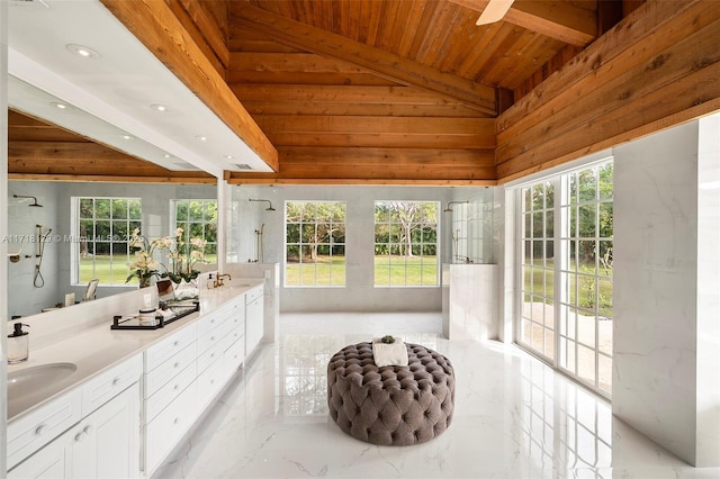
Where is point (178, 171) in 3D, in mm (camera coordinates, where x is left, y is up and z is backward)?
(1770, 663, -3391)

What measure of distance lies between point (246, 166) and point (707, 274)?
448 centimetres

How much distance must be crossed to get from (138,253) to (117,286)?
28 centimetres

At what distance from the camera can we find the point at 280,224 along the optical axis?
272 inches

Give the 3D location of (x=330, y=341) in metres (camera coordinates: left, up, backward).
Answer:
(0.43, -1.49, -5.08)

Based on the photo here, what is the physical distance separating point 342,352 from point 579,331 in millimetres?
2496

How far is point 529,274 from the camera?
4.62 metres

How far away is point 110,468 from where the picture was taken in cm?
165

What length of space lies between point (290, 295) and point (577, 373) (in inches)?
196

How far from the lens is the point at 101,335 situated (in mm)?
2119

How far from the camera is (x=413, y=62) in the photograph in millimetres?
4695

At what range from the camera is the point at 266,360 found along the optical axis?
14.0 feet

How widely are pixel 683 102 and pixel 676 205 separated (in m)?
0.67

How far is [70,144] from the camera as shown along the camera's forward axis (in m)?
2.26

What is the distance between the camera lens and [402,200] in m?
7.05

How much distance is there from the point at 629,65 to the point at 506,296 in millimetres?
3144

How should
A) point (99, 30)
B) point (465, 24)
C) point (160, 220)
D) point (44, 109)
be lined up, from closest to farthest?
point (99, 30), point (44, 109), point (160, 220), point (465, 24)

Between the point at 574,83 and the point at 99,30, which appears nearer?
the point at 99,30

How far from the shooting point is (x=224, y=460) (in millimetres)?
2338

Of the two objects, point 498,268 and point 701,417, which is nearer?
point 701,417

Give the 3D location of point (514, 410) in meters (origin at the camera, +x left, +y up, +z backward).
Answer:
(-1.35, -1.49, -3.03)

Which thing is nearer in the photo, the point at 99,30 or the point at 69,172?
the point at 99,30

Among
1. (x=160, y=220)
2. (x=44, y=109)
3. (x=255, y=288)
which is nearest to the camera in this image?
(x=44, y=109)
